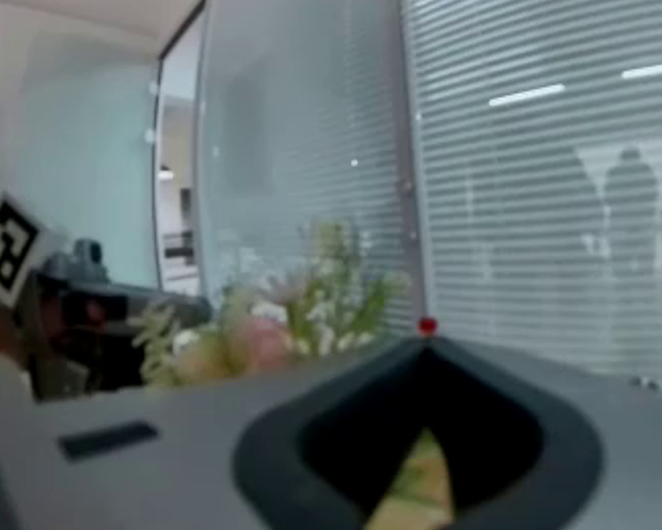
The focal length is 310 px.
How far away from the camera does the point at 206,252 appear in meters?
1.368

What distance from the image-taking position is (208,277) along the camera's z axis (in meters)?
1.391

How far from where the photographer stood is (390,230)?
627 mm

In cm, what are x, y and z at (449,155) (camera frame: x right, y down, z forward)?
(21.1, -19.6, 49.9)

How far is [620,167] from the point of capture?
29.2 cm

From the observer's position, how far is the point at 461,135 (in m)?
0.473

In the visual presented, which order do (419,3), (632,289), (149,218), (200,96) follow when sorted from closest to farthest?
(632,289), (419,3), (200,96), (149,218)

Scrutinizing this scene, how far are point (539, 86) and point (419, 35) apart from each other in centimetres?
28.6

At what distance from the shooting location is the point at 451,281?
54.4 cm

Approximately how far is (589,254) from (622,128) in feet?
0.659

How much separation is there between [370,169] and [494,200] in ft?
0.938

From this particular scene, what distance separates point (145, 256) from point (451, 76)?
90.10 inches

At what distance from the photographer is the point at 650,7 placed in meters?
0.178

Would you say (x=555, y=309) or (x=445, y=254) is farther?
(x=445, y=254)

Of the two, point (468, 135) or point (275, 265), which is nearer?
point (468, 135)

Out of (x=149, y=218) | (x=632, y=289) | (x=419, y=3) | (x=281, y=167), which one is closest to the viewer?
(x=632, y=289)

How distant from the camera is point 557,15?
29.2 centimetres

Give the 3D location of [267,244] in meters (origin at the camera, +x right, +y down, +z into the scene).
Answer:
(-0.200, -0.059, 0.986)

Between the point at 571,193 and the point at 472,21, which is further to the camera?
the point at 472,21

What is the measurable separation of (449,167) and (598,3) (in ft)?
1.289

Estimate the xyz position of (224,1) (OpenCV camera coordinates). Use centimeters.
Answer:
(-58.1, -115.3, 111.2)

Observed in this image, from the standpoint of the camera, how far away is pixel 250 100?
3.188 ft

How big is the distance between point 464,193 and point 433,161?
8.9cm
